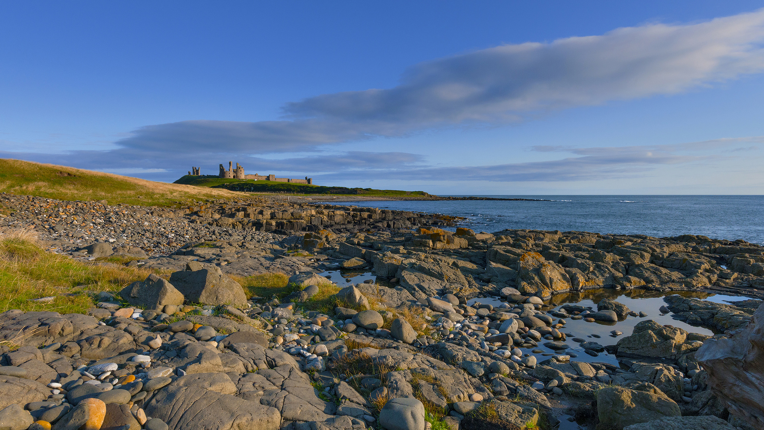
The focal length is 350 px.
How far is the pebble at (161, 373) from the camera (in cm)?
467.6
